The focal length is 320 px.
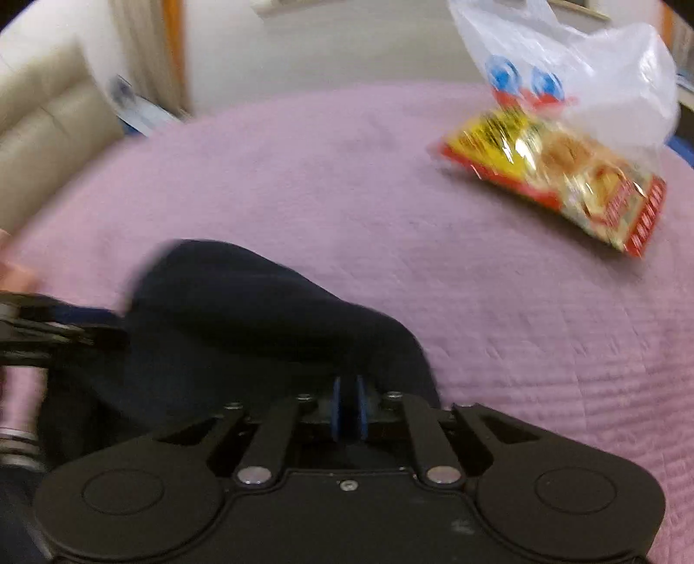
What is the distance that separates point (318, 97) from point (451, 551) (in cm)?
87.2

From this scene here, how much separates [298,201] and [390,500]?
1.099ft

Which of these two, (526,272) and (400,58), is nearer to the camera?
(526,272)

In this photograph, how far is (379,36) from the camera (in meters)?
1.04

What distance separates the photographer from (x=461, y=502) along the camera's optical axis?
4.9cm

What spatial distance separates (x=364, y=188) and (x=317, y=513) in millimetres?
333

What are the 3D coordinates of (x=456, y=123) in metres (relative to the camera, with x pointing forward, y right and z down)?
(0.454, 0.174, -0.292)

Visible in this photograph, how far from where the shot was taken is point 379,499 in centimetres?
5.2

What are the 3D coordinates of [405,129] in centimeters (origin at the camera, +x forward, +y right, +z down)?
(45.3, 8.5, -27.1)

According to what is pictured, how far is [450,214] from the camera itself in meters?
0.28

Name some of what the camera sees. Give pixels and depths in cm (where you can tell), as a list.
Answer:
- beige headboard [39,130]
- bedspread [391,226]: 28.5 cm
- clear plastic bag [577,74]

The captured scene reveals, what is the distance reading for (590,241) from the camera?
0.767 ft

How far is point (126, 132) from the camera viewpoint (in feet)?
3.52

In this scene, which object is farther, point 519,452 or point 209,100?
point 209,100

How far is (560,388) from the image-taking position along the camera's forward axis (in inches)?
6.33

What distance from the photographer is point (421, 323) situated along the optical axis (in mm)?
210

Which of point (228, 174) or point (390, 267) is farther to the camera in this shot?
point (228, 174)

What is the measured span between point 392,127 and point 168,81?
1.53 metres
